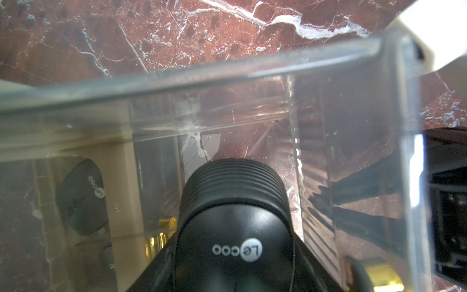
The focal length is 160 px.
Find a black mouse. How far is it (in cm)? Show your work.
Pixel: (232, 197)
Endpoints: (177, 225), (291, 225)
Size in pixels = 291 − 177 = 114 px
Real size ≈ 4.9 cm
Depth = focal length × real size ÷ size in pixels = 160 × 4.9 ÷ 114 = 6.9 cm
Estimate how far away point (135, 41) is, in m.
0.18
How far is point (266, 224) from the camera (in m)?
0.07
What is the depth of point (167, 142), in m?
0.19
